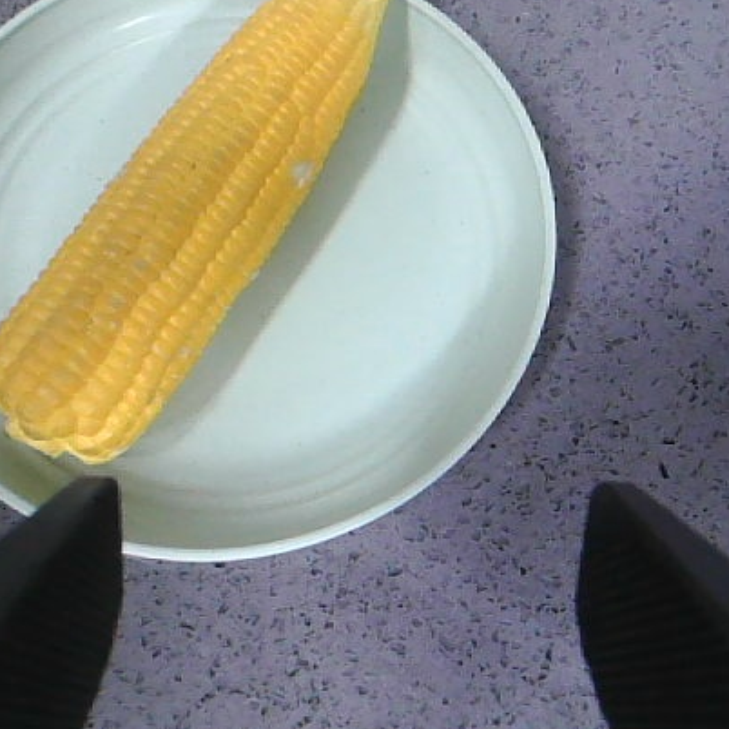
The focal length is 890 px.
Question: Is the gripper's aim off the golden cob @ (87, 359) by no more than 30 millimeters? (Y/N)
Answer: N

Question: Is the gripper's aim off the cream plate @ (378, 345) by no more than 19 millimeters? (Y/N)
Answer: N

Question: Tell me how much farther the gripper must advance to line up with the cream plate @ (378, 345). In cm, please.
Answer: 15.0 centimeters

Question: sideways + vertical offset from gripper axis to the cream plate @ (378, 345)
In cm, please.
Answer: right: 0.7 centimeters, down: 3.5 centimeters

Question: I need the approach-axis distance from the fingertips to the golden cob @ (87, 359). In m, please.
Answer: 0.105 meters

